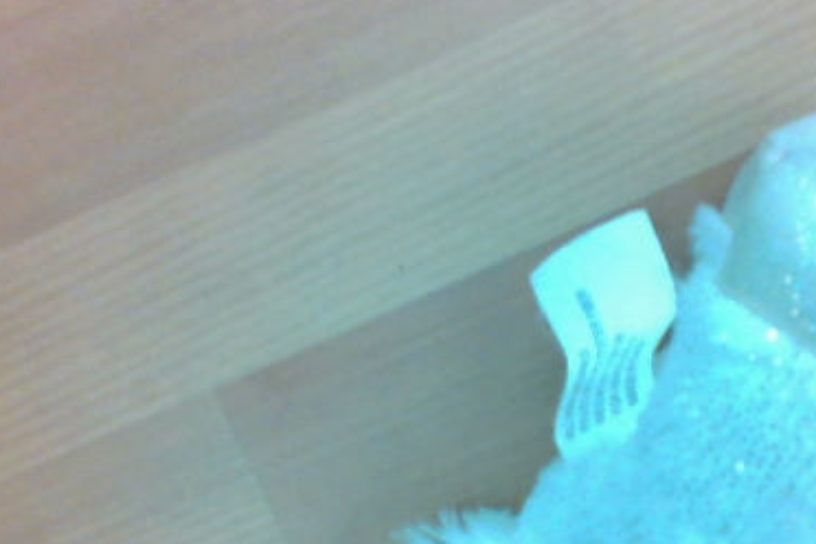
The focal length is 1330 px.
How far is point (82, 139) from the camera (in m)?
0.279
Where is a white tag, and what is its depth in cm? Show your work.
Location: (606, 295)
Edge pixels: (594, 229), (626, 437)
Apparent size = sqrt((626 - 594)**2 + (437 - 229)**2) = 210 px
Physical size ~ 4.0 cm
Distance from the camera = focal length * physical size / apparent size = 1330 * 4.0 / 210 = 25.3 cm
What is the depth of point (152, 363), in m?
0.278
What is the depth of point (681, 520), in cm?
22.3
